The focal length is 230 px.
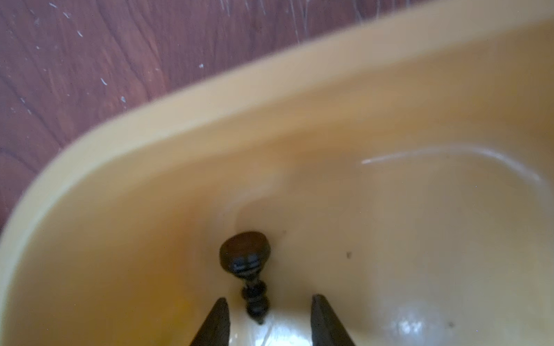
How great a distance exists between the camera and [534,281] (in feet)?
0.268

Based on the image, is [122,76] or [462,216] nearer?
[462,216]

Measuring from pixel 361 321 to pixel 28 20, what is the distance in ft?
0.698

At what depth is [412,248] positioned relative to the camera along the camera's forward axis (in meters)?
0.088

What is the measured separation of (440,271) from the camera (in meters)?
0.087

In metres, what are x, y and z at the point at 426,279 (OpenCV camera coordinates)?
(0.055, 0.037, 0.088)

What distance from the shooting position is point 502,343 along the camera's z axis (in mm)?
84

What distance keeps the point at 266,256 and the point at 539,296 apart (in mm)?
94

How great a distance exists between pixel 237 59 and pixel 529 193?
115 millimetres

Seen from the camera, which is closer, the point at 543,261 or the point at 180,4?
the point at 543,261

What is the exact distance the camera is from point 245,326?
0.102 meters

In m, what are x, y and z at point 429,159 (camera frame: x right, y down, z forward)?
(0.055, -0.005, 0.086)

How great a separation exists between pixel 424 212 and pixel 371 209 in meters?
0.018

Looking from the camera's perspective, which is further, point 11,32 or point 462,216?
point 11,32

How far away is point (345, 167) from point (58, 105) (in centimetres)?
14.6

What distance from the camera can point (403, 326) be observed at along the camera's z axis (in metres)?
0.090

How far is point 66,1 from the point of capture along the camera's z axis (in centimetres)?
11.6

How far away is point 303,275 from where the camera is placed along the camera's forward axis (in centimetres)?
9.6

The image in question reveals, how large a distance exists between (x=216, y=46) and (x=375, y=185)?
0.086m

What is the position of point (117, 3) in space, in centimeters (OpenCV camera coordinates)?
(-7.6, -7.6, 11.0)

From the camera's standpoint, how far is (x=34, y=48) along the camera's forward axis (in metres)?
0.121
